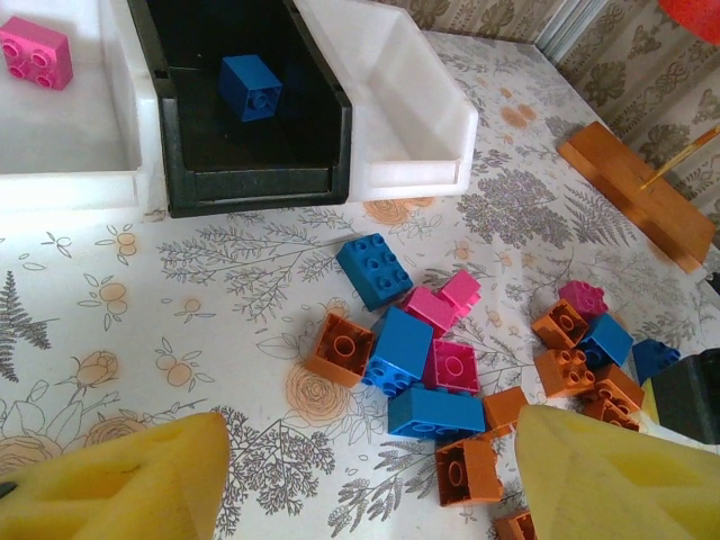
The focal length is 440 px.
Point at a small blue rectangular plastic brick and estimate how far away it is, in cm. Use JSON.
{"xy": [378, 278], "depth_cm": 30.0}
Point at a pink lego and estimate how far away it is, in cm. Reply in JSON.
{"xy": [36, 51], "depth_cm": 27.5}
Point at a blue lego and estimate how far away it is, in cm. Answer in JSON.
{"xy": [421, 413], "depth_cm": 24.3}
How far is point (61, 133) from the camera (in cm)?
28.3
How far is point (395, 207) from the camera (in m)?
0.373
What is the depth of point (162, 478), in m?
0.066
